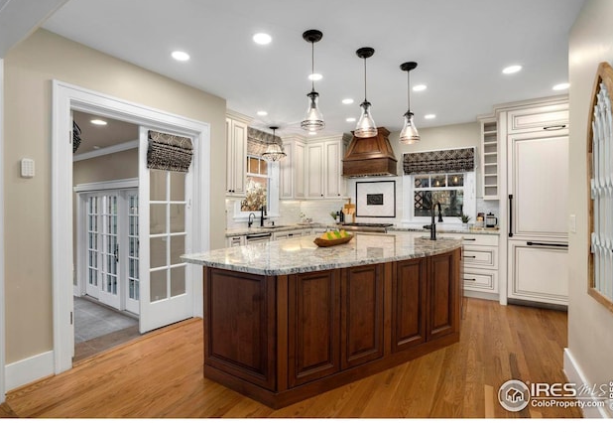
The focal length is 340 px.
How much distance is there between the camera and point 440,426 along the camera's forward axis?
605 millimetres

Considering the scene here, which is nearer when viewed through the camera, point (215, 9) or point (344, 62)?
point (215, 9)

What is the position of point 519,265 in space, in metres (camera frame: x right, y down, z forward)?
(2.62, 0.61, 4.21)

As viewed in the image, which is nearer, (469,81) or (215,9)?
(215,9)

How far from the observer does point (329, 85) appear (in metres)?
3.68

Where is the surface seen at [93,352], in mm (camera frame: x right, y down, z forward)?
(-1847, 1179, 2910)

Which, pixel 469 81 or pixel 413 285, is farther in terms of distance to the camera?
pixel 469 81

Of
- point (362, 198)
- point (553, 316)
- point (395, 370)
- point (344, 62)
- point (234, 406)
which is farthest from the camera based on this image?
point (362, 198)

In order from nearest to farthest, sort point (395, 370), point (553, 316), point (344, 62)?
point (395, 370) < point (344, 62) < point (553, 316)

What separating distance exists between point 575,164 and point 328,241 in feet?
5.94

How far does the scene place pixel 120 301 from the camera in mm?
4151

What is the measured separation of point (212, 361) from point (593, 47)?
310 cm

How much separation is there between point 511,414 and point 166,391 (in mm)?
2190

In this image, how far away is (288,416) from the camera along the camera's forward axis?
6.53ft

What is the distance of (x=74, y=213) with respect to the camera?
514 centimetres

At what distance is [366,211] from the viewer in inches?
236

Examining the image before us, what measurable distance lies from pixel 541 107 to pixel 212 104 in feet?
12.6

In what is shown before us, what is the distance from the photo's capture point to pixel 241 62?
9.99 ft

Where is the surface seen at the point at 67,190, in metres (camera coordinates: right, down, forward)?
(-1.82, -0.20, 2.56)

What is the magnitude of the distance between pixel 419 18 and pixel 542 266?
3293mm

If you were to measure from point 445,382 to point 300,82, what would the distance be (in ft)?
9.89

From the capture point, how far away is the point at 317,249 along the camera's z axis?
2.74 m

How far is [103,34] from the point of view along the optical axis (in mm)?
2536
